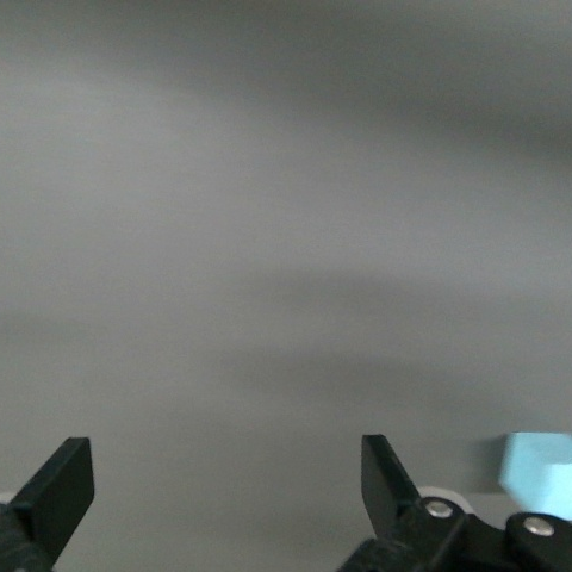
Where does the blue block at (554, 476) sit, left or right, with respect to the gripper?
Right
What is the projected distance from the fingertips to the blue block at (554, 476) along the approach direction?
10.1 inches
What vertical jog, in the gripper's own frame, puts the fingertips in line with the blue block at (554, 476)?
5.3 inches down
